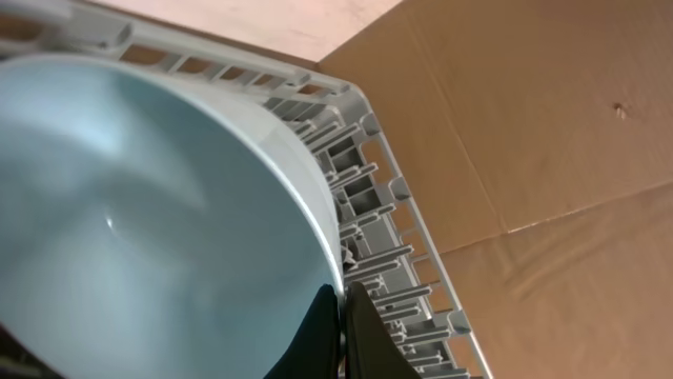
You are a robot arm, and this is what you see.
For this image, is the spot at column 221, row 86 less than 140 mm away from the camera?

No.

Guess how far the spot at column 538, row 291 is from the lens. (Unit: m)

0.53 m.

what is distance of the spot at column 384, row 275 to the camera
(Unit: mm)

447 mm.

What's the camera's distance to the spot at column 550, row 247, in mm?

508 mm.

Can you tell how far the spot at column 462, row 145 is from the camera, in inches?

21 in.

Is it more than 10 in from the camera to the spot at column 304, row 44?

Yes.

